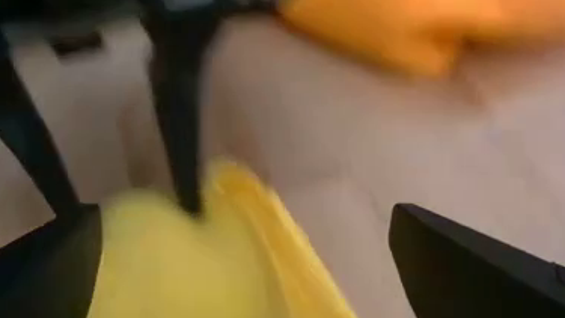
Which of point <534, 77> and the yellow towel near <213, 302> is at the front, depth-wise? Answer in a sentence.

For point <534, 77> versus the yellow towel near <213, 302>, closer to the camera is the yellow towel near <213, 302>.

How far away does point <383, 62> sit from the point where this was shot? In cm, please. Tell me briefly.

Measured from the camera, point <383, 62> is 26.9 cm away.

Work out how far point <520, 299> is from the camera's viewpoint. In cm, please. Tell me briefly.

Point <520, 299> lies at roughly 7.7 cm from the camera.

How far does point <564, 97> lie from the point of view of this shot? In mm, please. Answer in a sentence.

From the viewpoint of this photo, point <564, 97> is 284 mm away.

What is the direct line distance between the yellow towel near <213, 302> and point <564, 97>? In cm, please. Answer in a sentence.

The Euclidean distance from the yellow towel near <213, 302> to point <564, 97> measures 22.5 cm.

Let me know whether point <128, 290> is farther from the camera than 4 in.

yes

